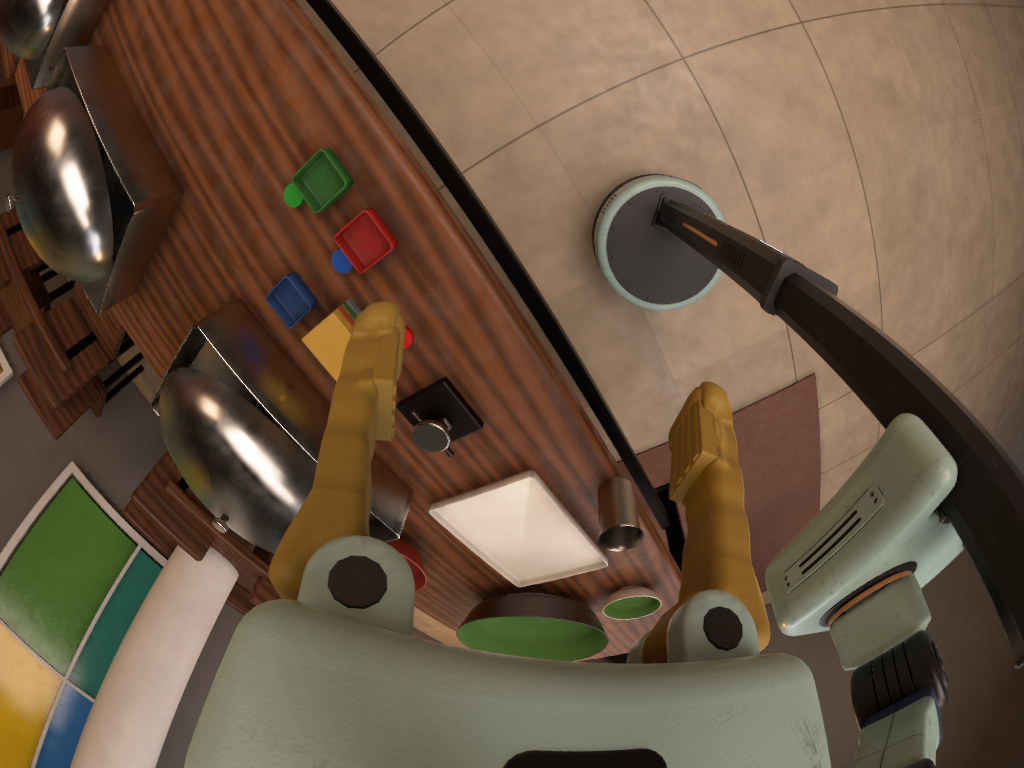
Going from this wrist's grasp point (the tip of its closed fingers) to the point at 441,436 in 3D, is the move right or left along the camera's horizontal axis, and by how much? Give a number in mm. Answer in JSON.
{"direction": "left", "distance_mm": 131}

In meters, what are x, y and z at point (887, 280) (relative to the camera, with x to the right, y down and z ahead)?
(1.661, -0.458, 1.117)

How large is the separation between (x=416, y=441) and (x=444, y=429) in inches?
2.42

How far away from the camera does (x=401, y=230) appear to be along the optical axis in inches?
21.08

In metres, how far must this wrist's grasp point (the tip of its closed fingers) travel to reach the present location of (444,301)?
0.490

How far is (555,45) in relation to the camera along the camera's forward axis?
2.935 feet

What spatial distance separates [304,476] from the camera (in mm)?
624

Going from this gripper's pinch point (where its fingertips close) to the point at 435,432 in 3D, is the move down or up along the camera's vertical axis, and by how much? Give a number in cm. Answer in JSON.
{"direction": "down", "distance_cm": 8.4}

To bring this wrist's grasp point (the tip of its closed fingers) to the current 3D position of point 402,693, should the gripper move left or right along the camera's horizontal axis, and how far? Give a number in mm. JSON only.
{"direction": "left", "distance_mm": 24}

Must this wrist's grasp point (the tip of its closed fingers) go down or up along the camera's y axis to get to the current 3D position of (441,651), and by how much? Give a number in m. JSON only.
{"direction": "down", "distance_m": 0.034}

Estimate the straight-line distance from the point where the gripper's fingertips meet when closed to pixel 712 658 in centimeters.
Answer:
10.2

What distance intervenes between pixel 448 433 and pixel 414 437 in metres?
0.062

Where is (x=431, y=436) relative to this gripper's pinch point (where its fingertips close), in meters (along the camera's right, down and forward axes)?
(-0.149, 0.092, 0.514)

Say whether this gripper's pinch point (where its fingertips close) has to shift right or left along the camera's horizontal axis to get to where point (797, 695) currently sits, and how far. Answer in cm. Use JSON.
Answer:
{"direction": "right", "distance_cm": 2.9}

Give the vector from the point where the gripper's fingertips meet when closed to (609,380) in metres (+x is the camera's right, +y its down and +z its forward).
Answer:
(0.382, -0.011, 1.416)

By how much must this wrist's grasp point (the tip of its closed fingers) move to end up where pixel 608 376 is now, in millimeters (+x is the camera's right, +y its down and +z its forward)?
(376, -27, 1406)

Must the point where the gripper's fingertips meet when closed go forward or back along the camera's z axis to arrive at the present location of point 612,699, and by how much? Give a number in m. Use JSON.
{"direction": "back", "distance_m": 0.101}

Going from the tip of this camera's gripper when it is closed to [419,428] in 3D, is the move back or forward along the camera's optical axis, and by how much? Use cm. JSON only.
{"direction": "forward", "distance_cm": 50.7}

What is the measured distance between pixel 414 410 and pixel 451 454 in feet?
0.350

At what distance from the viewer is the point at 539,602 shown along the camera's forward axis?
964 millimetres
